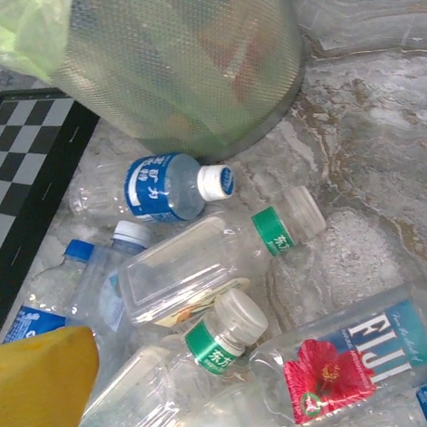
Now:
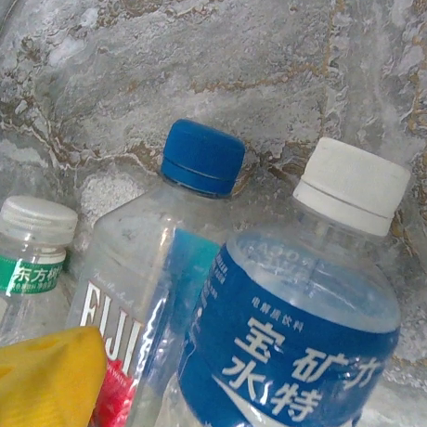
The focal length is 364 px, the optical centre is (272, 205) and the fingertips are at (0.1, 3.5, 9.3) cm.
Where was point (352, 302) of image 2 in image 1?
out of view
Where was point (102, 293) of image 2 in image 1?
[390, 328]
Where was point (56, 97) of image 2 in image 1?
[358, 137]
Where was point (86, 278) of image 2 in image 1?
[382, 310]
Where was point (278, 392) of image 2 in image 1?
out of view
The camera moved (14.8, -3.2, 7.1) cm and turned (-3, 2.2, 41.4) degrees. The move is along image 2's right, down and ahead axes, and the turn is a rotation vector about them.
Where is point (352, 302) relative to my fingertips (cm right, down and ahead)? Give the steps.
In image 1: out of view, so can't triangulate
Depth by eye ≈ 9.3 cm
Right of the camera = (x - centre x) * depth / focal length = (352 - 272) * 9.3 / 364 = 2.0 cm
Down from the camera = (y - centre y) * depth / focal length = (302 - 205) * 9.3 / 364 = 2.5 cm
Offset = (right, down, depth) - fingertips = (2.0, 2.5, 9.3) - (0.1, 3.5, 9.3) = (1.9, -1.0, 0.0) cm
Would the fingertips close on that exact spot? yes
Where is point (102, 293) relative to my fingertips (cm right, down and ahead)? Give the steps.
In image 1: (390, 328)
Lens distortion: small
With the camera's turn undone = (390, 328) rotated by (3, -2.2, -41.4) degrees = (419, 206)
Disparity in x = 419 - 102 = 317 px
Pixels from centre = 419 - 272 = 147 px
Depth = (focal length * move right - pixels from centre * move ahead) / disparity = (364 * 14.8 - 147 * 7.1) / 317 = (5387.2 - 1043.7) / 317 = 4343.5 / 317 = 13.7 cm
Right of the camera = (x - centre x) * depth / focal length = (102 - 272) * 13.7 / 364 = -6.4 cm
Down from the camera = (y - centre y) * depth / focal length = (293 - 205) * 13.7 / 364 = 3.3 cm
Offset = (right, down, depth) - fingertips = (-6.4, 3.3, 13.7) - (0.1, 3.5, 9.3) = (-6.5, -0.2, 4.4) cm
Would the fingertips close on that exact spot? no
